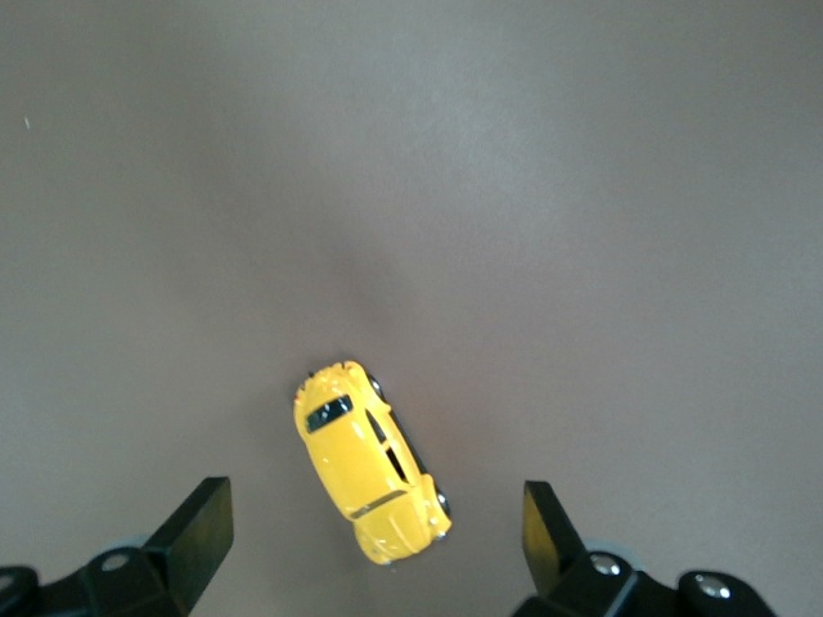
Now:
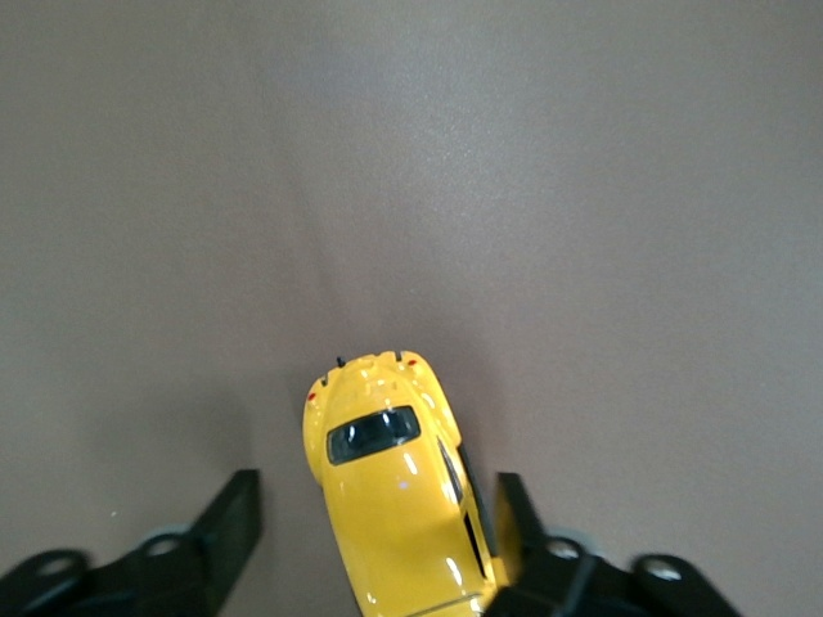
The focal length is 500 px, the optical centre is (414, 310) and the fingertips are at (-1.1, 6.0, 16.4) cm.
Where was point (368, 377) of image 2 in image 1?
[325, 381]
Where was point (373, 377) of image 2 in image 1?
[328, 380]
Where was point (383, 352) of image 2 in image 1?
[334, 364]
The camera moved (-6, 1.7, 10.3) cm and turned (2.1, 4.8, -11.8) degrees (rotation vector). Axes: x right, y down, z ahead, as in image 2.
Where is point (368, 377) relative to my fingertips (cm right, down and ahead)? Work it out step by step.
Match in image 1: (325, 381)
Lens distortion: small
Corrected for the turn = (325, 381) rotated by (-2.1, -4.8, 11.8) degrees = (266, 377)
Parallax in x = 266 - 368 = -102 px
Pixels from centre = 266 - 414 = -148 px
Depth = (focal length * move right - pixels from centre * move ahead) / parallax = (500 * (-6) - (-148) * 10.3) / (-102) = (-3000 - (-1524.4)) / (-102) = -1475.6 / (-102) = 14.5 cm
Right of the camera = (x - centre x) * depth / focal length = (368 - 414) * 14.5 / 500 = -1.3 cm
Down from the camera = (y - centre y) * depth / focal length = (377 - 310) * 14.5 / 500 = 1.9 cm
Offset = (right, down, depth) - fingertips = (-1.3, 1.9, 14.5) - (-1.1, 6.0, 16.4) = (-0.2, -4.1, -1.9) cm
Between the fingers? no
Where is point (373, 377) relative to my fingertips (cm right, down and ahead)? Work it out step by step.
Match in image 1: (328, 380)
Lens distortion: small
Corrected for the turn = (328, 380) rotated by (-2.1, -4.8, 11.8) degrees = (269, 376)
Parallax in x = 269 - 373 = -104 px
Pixels from centre = 269 - 414 = -145 px
Depth = (focal length * move right - pixels from centre * move ahead) / parallax = (500 * (-6) - (-145) * 10.3) / (-104) = (-3000 - (-1493.5)) / (-104) = -1506.5 / (-104) = 14.5 cm
Right of the camera = (x - centre x) * depth / focal length = (373 - 414) * 14.5 / 500 = -1.2 cm
Down from the camera = (y - centre y) * depth / focal length = (377 - 310) * 14.5 / 500 = 1.9 cm
Offset = (right, down, depth) - fingertips = (-1.2, 1.9, 14.5) - (-1.1, 6.0, 16.4) = (-0.1, -4.1, -1.9) cm
Between the fingers? no
